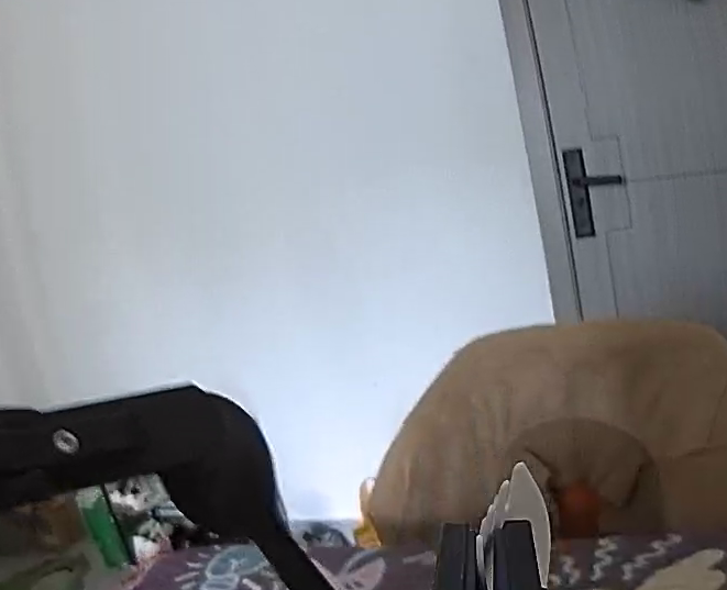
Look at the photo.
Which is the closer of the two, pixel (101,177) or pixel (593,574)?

Pretty sure it's pixel (593,574).

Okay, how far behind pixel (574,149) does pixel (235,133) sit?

Pixel (235,133) is 0.36 metres farther back.

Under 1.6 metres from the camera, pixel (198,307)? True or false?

False

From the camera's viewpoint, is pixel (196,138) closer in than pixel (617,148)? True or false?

False

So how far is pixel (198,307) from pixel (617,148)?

It's about 1.38 metres.

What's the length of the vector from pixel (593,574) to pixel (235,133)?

~1.76 metres

